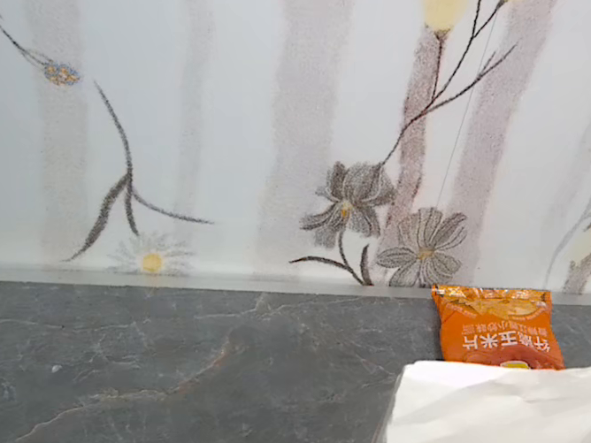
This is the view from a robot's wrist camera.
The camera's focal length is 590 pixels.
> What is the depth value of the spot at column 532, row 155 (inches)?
Around 23.7 inches.
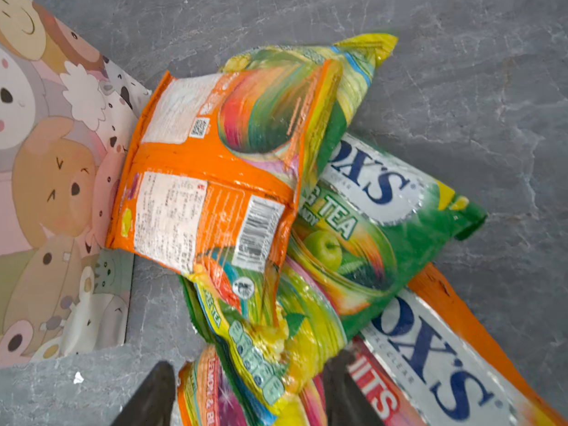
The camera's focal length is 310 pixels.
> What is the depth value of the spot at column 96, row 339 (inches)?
Around 8.0 inches.
